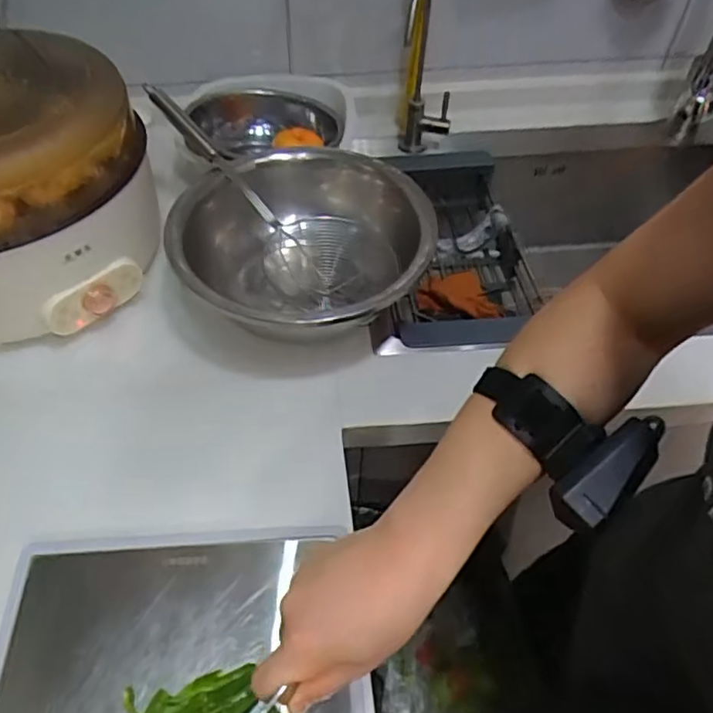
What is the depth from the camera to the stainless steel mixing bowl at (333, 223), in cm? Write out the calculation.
Opposite edges: (163, 244), (436, 244)
Physical span parallel to the image plane ≈ 31.4 cm
Span in the image = 436 - 163 = 273 px
Focal length ≈ 610 px
Distance = focal length × physical span / span in the image = 610 × 31.4 / 273 = 70.2 cm
